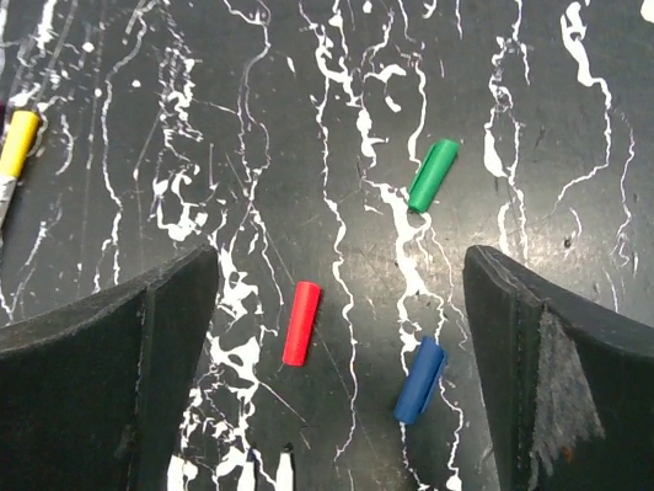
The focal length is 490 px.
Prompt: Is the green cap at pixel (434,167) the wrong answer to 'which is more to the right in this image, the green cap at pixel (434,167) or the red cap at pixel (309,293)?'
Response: No.

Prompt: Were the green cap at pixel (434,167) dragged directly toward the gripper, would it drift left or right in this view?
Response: Left.

